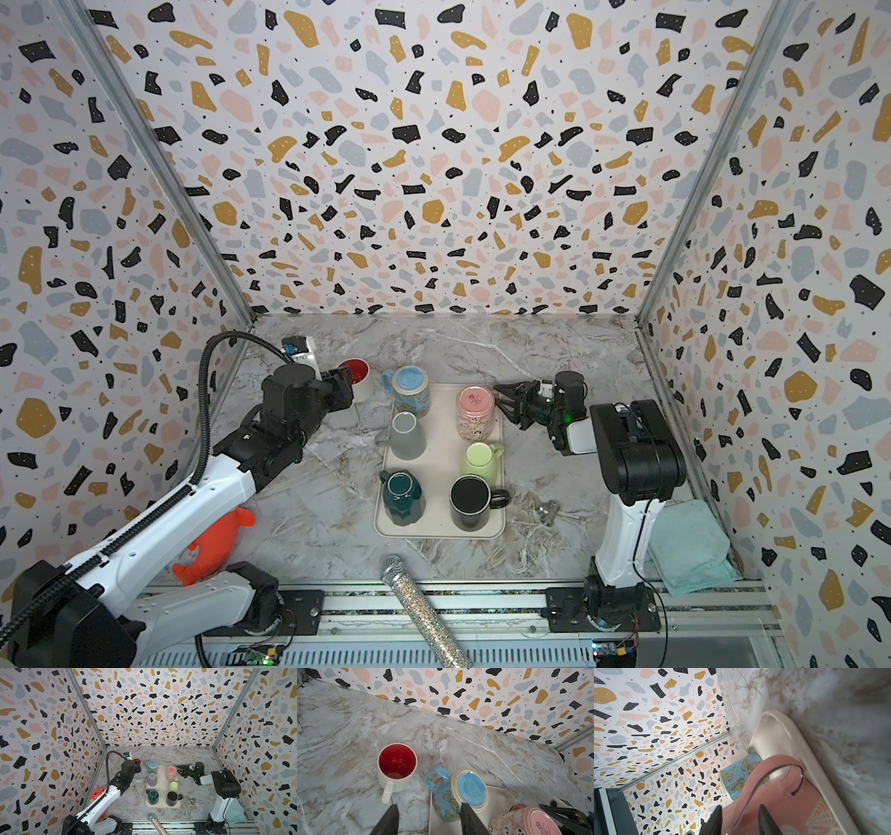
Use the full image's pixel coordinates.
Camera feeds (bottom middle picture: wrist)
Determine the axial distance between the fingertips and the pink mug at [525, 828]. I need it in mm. 66 mm from the fingertips.
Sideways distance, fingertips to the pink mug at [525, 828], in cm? For the pink mug at [525, 828]: 15.7 cm right.
